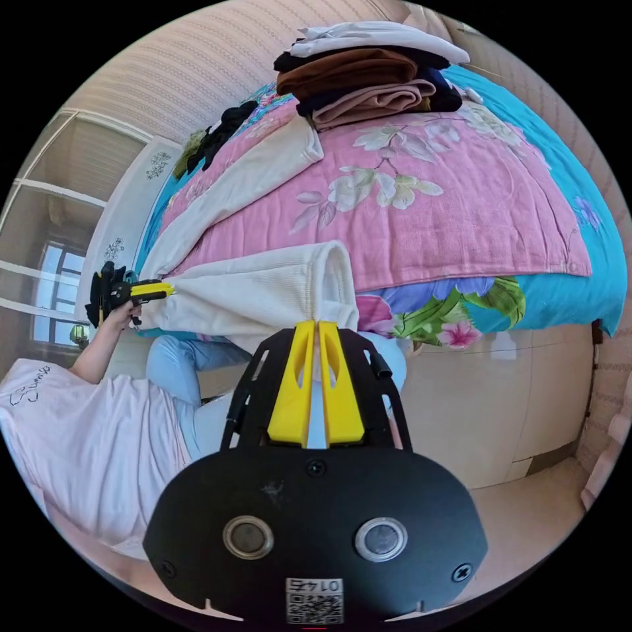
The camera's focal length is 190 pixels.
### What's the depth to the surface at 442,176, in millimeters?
Depth: 164 millimeters.

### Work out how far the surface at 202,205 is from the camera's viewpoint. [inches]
18.8 inches.

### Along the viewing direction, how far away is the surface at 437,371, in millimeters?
Its depth is about 560 millimeters.

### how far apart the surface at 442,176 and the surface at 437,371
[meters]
~0.613 meters

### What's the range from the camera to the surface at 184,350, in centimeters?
Roughly 55.9 centimeters.

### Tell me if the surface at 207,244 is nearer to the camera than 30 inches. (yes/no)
Yes

